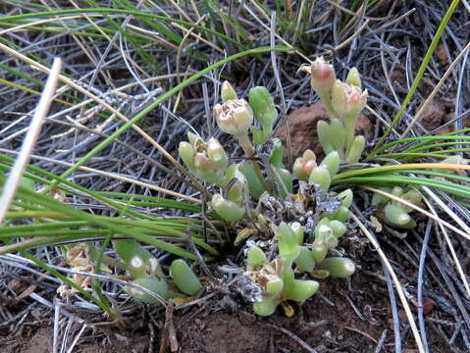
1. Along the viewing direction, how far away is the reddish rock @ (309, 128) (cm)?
34.5 cm
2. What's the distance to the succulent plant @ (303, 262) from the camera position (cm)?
28.3 cm
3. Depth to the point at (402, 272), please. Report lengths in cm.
30.7 cm
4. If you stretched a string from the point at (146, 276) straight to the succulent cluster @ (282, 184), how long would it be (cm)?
6.4 cm
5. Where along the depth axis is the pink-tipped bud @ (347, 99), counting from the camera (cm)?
30.2 cm
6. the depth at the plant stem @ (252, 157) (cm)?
30.6 cm
